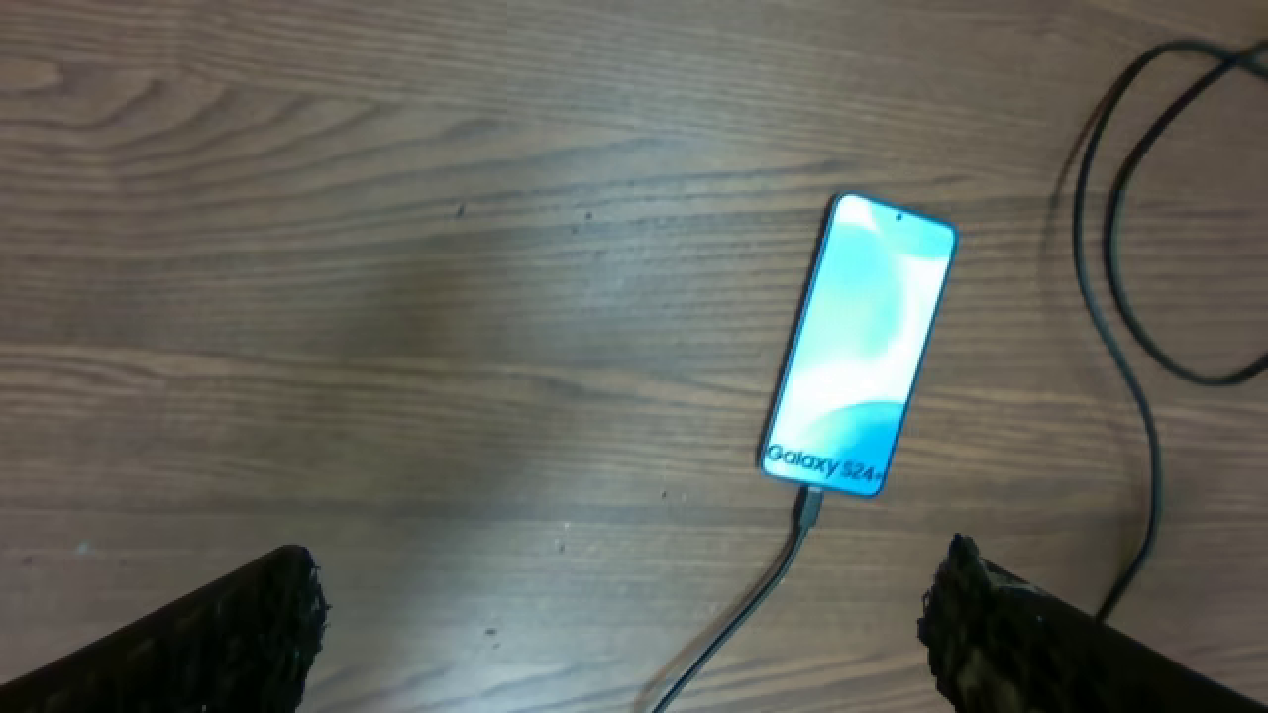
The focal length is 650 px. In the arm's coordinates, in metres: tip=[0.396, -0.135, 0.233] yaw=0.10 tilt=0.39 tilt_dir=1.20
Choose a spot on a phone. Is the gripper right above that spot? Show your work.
Phone: pixel (886, 248)
Where the gripper would land: (546, 374)
Offset right in the image ≈ 0.180 m
Offset up in the image ≈ 0.067 m
Image right, in the arm's axes = (cos(yaw), sin(yaw)) = (cos(0.10), sin(0.10)) = (0.995, 0.100)
Image up, in the arm's axes = (-sin(yaw), cos(yaw)) = (-0.100, 0.995)
Move = offset right · image right + offset up · image up = 0.180 · (0.995, 0.100) + 0.067 · (-0.100, 0.995) = (0.172, 0.085) m
Target = tip + move = (0.396, -0.135) + (0.172, 0.085) = (0.568, -0.050) m
Length of the move = √(0.172² + 0.085²) = 0.192 m
Lined up (within 0.02 m)? 0.192 ≥ 0.02, so no
